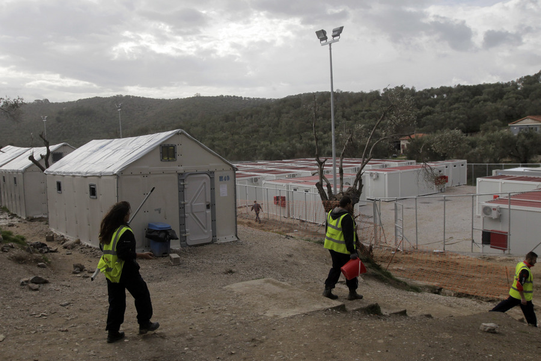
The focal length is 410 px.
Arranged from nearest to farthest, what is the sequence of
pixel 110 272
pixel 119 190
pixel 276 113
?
pixel 110 272 → pixel 119 190 → pixel 276 113

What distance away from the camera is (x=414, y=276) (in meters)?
10.8

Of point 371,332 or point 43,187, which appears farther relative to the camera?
point 43,187

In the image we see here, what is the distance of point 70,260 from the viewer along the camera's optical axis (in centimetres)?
932

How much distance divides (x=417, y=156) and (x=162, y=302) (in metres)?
43.6

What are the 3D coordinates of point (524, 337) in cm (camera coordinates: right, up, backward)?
(299, -185, -479)

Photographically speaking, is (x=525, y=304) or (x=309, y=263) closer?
(x=525, y=304)

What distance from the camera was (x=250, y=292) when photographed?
6496 mm

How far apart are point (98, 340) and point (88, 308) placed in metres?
1.50

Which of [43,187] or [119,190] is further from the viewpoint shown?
[43,187]

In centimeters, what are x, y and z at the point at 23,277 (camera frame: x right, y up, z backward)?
(-426, -166, -700)

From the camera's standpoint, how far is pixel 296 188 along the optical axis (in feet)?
68.0

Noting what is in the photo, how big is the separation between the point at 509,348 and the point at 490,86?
80455 mm

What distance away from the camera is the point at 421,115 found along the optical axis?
6222 centimetres

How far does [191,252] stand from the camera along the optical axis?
1004 centimetres

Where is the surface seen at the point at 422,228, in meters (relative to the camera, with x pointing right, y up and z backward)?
(6.93, -2.21, -18.55)

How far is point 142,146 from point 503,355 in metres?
8.86

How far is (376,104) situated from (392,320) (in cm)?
6779

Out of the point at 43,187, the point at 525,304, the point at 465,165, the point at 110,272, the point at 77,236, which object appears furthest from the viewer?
the point at 465,165

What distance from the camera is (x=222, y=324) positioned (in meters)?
4.96

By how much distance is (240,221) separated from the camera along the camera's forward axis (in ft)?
58.3

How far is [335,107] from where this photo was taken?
74062 millimetres

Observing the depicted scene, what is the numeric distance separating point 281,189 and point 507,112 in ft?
180
